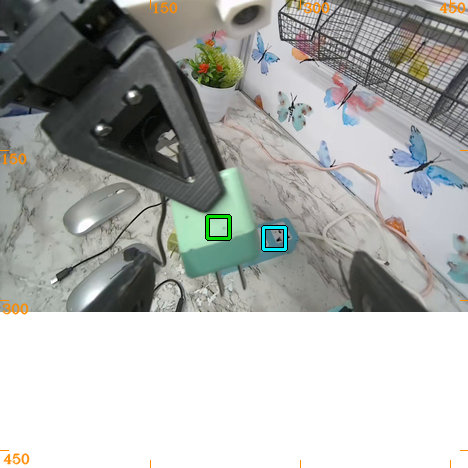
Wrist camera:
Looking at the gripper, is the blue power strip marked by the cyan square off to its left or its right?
right
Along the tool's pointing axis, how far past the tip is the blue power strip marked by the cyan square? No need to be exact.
227 millimeters
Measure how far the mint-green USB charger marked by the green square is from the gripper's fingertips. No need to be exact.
24 millimeters
